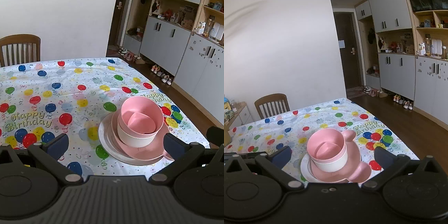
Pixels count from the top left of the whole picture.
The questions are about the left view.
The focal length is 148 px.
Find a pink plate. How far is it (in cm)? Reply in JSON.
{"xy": [143, 152], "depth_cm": 36.7}
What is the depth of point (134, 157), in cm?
33.7
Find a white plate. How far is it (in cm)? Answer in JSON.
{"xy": [106, 139], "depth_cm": 38.4}
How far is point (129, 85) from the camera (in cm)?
67.9
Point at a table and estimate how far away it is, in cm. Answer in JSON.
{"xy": [43, 93], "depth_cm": 51.6}
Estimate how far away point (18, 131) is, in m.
0.360
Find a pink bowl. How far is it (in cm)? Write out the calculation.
Location: (141, 114)
Opposite edges: (120, 111), (162, 124)
Apparent size = √((162 − 120)² + (124 − 111)²) = 44 px
Physical size ≈ 11.2 cm
Distance = focal length × physical size ÷ apparent size = 148 × 11.2 ÷ 44 = 37.7 cm
